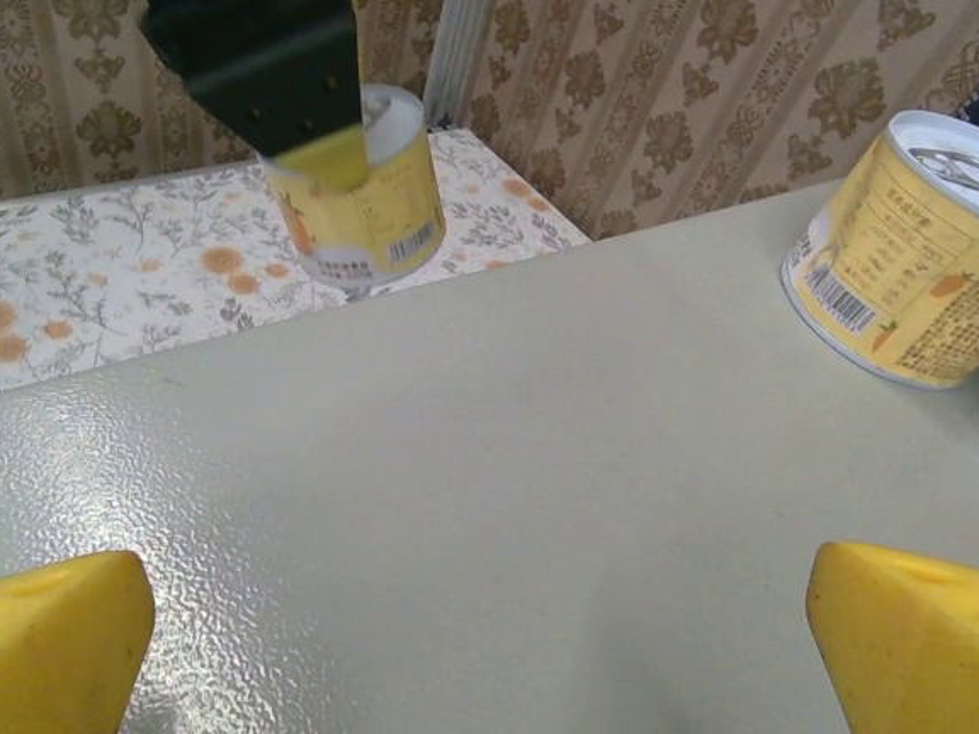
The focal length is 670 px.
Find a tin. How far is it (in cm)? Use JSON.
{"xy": [362, 237], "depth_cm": 27.8}
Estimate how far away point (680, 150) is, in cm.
74.3
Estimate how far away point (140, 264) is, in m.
0.641
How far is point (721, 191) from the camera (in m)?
0.718
